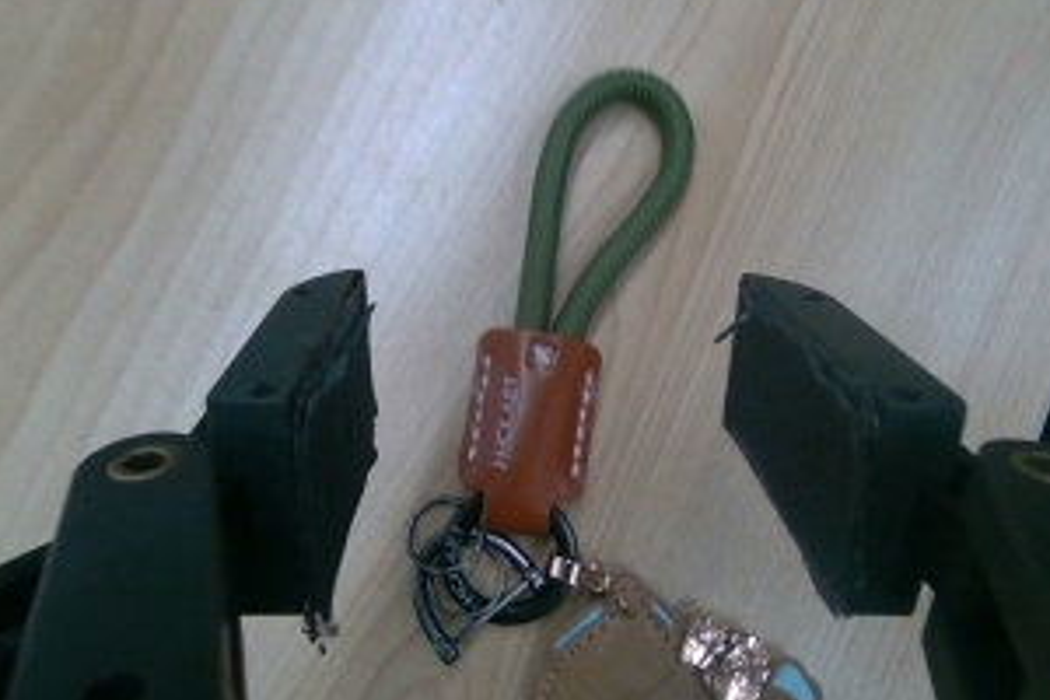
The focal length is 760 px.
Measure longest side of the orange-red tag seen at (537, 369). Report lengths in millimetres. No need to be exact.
40 mm, roughly.

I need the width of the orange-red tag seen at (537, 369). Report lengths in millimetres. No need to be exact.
25 mm

